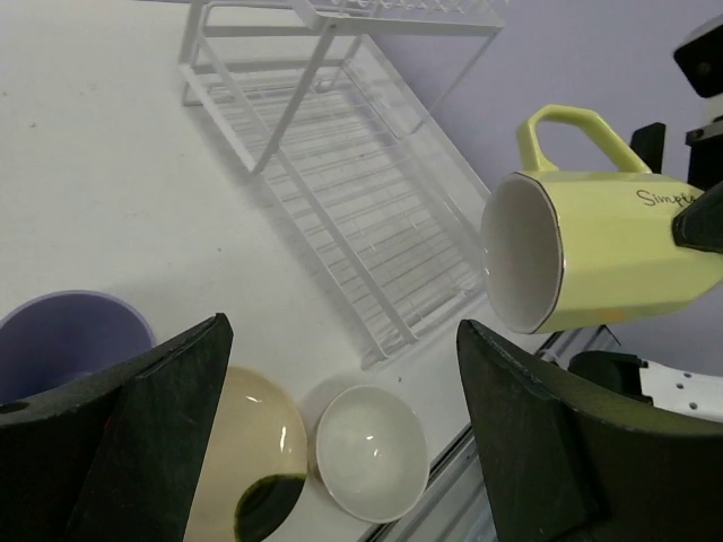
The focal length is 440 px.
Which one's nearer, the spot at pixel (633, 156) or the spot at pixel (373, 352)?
spot at pixel (633, 156)
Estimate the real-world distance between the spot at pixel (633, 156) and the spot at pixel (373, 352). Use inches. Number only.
13.5
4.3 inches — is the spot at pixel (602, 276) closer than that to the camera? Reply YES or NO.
NO
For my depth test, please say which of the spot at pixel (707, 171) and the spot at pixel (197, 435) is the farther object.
spot at pixel (707, 171)
